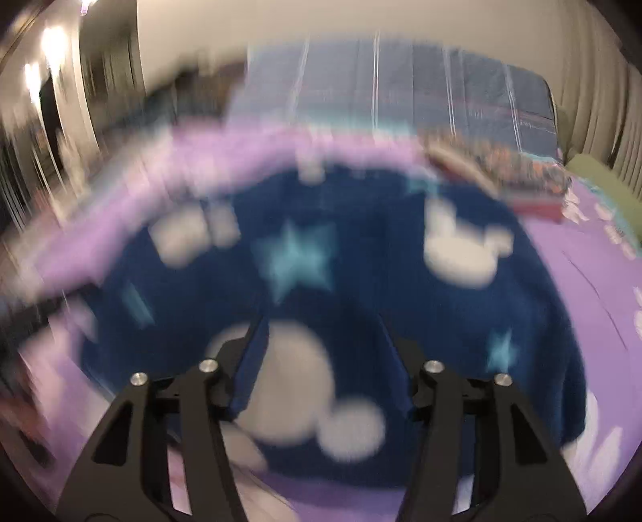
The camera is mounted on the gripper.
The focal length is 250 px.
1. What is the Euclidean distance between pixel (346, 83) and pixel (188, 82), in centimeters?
Roughly 82.3 centimeters
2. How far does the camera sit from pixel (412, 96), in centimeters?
Roughly 75.0 centimeters
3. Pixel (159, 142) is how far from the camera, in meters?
Roughly 0.545 meters
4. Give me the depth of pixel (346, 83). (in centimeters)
Roughly 77.0 centimeters
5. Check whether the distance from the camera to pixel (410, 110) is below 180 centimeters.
Yes
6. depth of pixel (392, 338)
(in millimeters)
Roughly 96 millimeters
